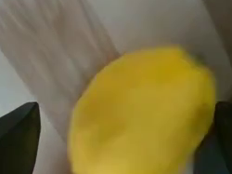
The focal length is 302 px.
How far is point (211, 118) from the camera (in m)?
0.113
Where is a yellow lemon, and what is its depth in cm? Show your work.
Pixel: (142, 121)
Edge pixels: (88, 86), (192, 154)
Size in the image = √((192 − 88)² + (154 − 86)²) = 124 px
Actual size ≈ 4.7 cm
Depth = focal length × actual size ÷ size in the image = 302 × 4.7 ÷ 124 = 11.4 cm
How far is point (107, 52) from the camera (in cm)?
13.9
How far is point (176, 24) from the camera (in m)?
0.135
